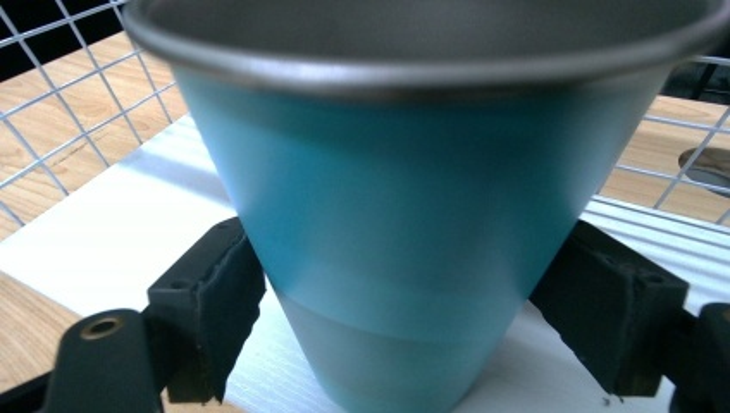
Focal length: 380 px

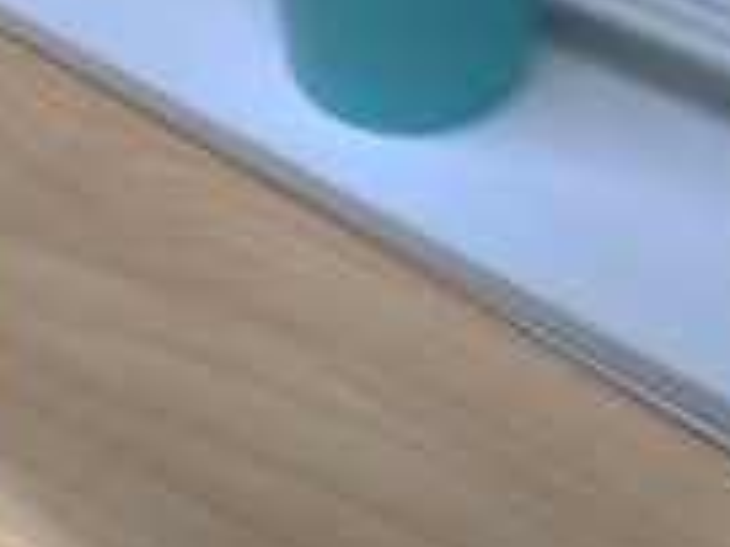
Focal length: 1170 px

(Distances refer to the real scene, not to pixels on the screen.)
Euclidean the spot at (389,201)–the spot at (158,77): 0.073 metres
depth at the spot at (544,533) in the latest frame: 0.232 metres
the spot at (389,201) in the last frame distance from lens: 0.273 metres
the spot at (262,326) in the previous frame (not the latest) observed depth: 0.155 metres
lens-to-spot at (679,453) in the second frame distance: 0.243 metres
